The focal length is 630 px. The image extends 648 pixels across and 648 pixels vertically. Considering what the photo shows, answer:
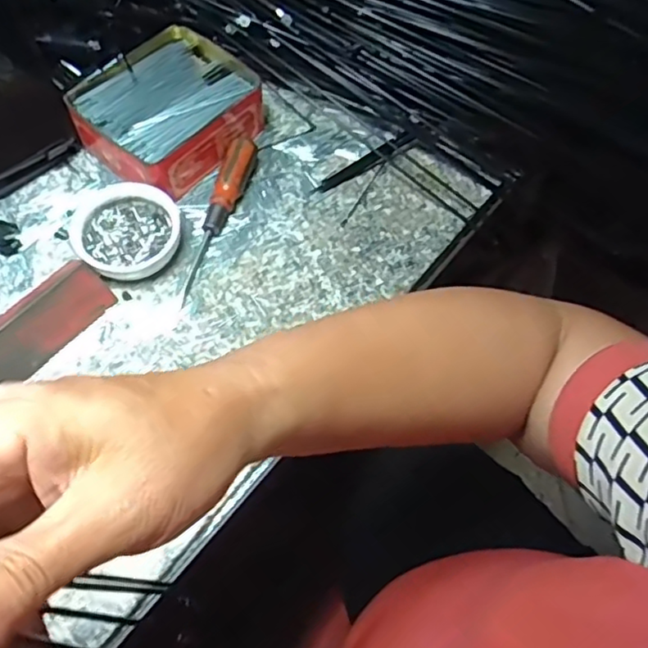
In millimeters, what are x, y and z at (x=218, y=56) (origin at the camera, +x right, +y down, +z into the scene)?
(-86, -218, 512)

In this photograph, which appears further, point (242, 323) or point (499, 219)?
point (499, 219)

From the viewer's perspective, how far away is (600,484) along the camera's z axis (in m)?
0.282

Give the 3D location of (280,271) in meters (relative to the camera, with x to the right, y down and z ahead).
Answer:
(-0.032, -0.039, 0.463)

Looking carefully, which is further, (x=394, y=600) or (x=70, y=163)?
(x=70, y=163)

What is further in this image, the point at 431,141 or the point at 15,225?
the point at 431,141

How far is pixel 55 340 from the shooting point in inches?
16.68

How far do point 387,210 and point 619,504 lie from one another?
0.951ft

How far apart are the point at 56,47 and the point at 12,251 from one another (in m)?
0.165

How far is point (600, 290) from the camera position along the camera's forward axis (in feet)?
2.841

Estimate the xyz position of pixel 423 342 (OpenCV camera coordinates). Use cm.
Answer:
(4.7, 0.9, 29.8)

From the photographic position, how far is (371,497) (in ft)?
1.641

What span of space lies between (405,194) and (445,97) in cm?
8.3

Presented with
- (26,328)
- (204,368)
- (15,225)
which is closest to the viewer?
(204,368)

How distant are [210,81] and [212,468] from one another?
0.404m

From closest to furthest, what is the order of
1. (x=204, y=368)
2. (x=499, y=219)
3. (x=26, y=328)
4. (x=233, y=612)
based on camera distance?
(x=204, y=368) → (x=26, y=328) → (x=233, y=612) → (x=499, y=219)

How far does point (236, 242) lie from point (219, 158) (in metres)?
0.074

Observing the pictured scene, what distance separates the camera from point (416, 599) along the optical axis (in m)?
0.414

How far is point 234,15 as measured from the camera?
1.648 feet

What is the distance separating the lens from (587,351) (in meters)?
0.317

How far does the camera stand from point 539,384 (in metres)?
0.315

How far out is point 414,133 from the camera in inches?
20.21

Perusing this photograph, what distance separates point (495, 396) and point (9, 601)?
0.214 m
